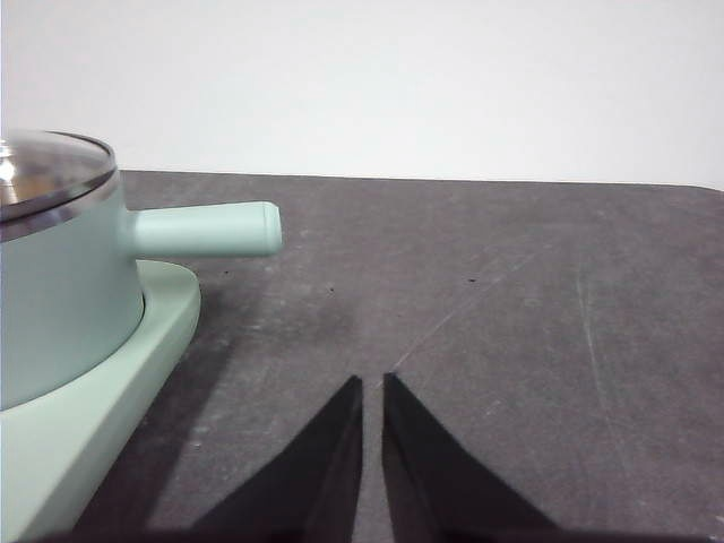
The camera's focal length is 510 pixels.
Q1. What is the range offset of the spot at pixel 146,104 behind the spot at pixel 548,434? Use millimeters. Return JSON.
A1. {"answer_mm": 393}

Q2. What is the range offset of the spot at pixel 204,189 behind the spot at pixel 579,454? Use millimeters. Return JSON.
A2. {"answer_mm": 379}

Q3. What is the range offset of the spot at pixel 343,61 behind the spot at pixel 36,317? Use millimeters. Return JSON.
A3. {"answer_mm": 420}

Q4. how far away is the spot at pixel 242,238 from the camera in this shot
Use millimeters. Return JSON.
A4. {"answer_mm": 281}

